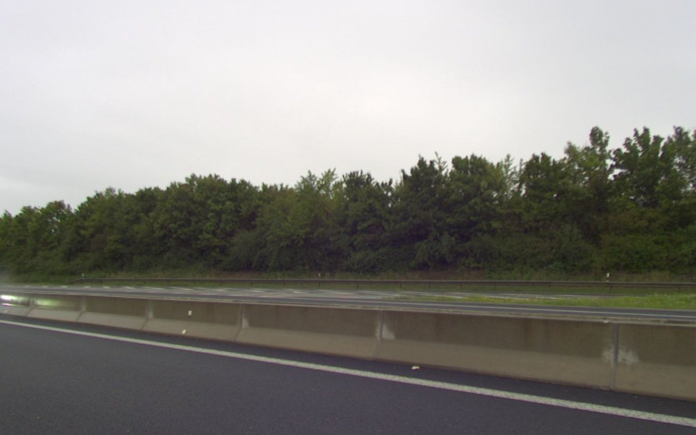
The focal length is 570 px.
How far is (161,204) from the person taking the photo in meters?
70.2

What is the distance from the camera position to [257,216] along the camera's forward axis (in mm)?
62058

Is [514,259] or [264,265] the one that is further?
[264,265]

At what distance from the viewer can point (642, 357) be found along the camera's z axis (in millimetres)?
6477

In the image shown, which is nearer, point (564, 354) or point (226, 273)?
point (564, 354)

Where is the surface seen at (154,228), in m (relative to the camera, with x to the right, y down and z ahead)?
(-23.79, 1.30, 69.19)

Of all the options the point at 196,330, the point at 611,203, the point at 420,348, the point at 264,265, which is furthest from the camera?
the point at 264,265

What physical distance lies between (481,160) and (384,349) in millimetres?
45643

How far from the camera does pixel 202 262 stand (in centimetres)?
6686

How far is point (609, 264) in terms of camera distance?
4270 centimetres

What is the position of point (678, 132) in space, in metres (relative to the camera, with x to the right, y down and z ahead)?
(25.54, -6.32, 44.88)

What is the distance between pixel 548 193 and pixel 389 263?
14.9 meters

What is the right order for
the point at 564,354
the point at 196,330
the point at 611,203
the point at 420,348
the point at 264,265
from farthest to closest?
the point at 264,265 > the point at 611,203 > the point at 196,330 > the point at 420,348 > the point at 564,354

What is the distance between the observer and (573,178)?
4844 centimetres

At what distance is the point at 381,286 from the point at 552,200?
605 inches

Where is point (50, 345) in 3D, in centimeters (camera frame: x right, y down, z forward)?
(-625, 260, 1161)

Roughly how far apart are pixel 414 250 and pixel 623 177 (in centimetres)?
1798

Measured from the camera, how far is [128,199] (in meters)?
75.9

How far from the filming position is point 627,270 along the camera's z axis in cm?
4257

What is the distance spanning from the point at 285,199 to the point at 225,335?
5419 cm

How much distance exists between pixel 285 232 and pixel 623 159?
105 feet

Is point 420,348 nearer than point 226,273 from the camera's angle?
Yes

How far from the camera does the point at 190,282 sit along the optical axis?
59120mm
